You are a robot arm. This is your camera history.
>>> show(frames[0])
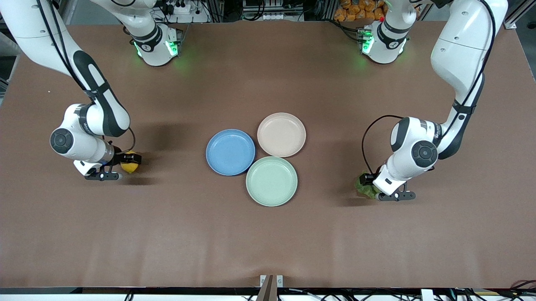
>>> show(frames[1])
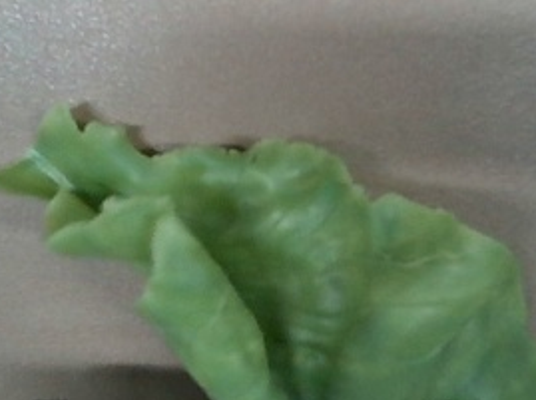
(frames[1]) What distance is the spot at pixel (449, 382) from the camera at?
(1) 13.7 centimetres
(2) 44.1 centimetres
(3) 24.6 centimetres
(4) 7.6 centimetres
1
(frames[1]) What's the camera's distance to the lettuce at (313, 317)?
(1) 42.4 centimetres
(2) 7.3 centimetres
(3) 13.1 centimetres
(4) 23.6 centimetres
3
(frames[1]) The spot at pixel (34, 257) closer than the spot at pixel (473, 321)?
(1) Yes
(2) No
2
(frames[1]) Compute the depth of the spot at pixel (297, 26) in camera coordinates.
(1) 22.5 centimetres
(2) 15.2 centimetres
2
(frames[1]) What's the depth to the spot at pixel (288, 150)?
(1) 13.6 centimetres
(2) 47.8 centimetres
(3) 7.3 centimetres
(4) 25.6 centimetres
1
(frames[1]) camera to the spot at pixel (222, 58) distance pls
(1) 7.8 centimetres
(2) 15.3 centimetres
2
